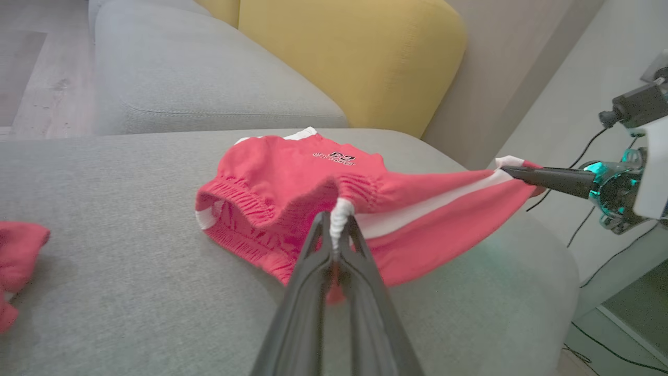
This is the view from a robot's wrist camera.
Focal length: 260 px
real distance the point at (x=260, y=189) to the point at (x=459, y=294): 22.2cm.
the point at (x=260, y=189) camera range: 19.7cm.
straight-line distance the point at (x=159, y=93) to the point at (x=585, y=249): 127.0cm.
